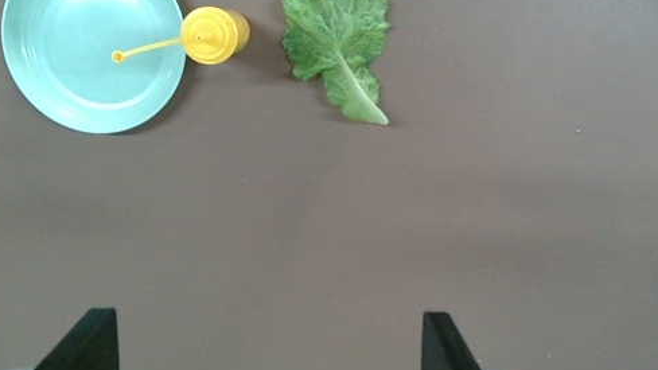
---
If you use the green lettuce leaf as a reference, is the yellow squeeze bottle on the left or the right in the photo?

left

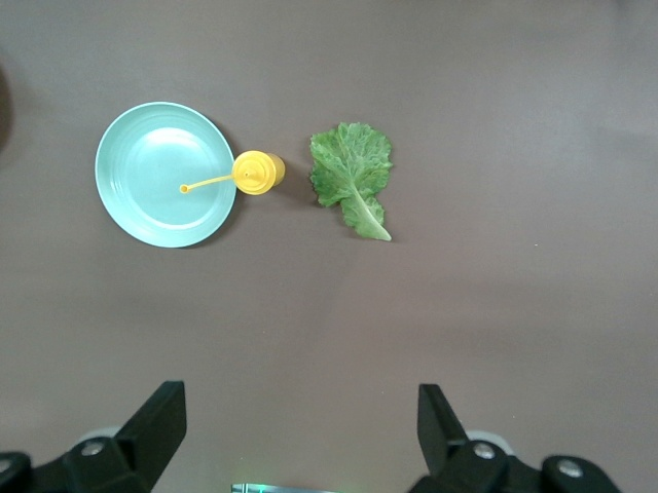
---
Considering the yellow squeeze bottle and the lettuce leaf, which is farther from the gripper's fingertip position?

the lettuce leaf

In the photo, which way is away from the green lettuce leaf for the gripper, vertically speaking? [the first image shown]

down

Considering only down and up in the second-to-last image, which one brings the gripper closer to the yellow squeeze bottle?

up

